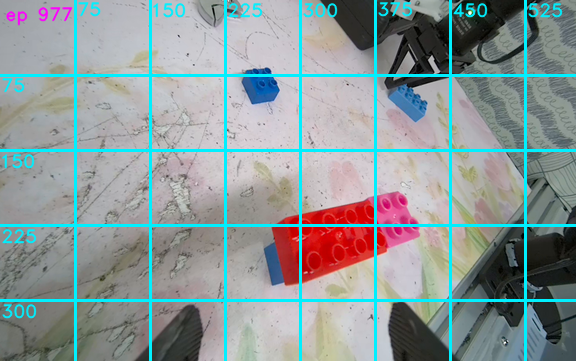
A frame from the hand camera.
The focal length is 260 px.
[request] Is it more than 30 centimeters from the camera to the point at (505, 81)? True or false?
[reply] True.
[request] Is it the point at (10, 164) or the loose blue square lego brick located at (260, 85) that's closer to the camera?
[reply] The point at (10, 164).
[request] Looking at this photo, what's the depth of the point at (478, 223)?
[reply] 41.3 centimeters.
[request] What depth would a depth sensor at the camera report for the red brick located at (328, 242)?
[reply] 14.7 centimeters.
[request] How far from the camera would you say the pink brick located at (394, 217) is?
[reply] 17.4 centimeters.
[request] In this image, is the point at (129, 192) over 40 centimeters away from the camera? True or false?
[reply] False.
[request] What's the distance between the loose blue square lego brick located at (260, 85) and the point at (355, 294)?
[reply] 23.4 centimeters.
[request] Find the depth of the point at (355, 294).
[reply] 27.4 centimeters.
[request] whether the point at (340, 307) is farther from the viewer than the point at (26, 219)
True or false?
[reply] True.
